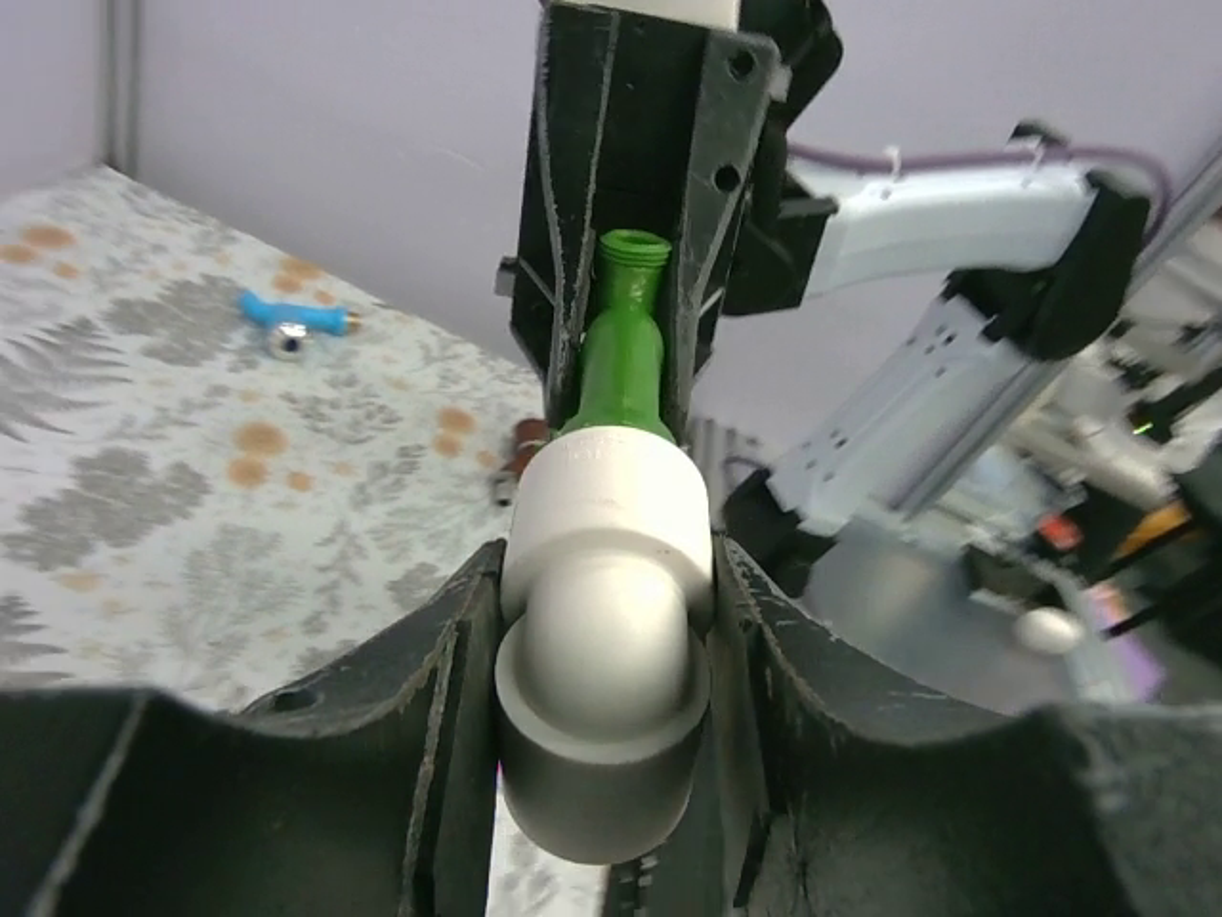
**Question:** Sorting objects by depth in ascending order, with depth measured from the camera, which comes first, the glossy bright green plastic faucet at (x=621, y=354) or the white plastic elbow fitting at (x=608, y=554)?
**Answer:** The white plastic elbow fitting

**Question:** With fake shallow focus locked on the nearest part of the scene, which of the glossy bright green plastic faucet at (x=621, y=354) or the white plastic elbow fitting at (x=608, y=554) would look crisper?
**Answer:** The white plastic elbow fitting

